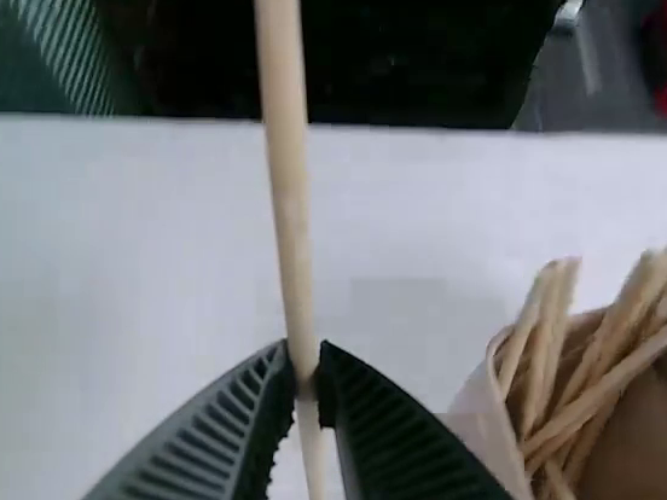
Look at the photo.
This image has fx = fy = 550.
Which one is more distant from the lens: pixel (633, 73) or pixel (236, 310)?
Pixel (633, 73)
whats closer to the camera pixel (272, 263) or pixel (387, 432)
Pixel (387, 432)
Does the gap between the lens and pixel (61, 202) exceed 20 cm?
Yes
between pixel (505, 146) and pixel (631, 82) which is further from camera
Pixel (631, 82)
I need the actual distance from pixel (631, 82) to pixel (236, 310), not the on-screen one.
138.7 cm
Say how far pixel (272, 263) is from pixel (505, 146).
20.5 cm
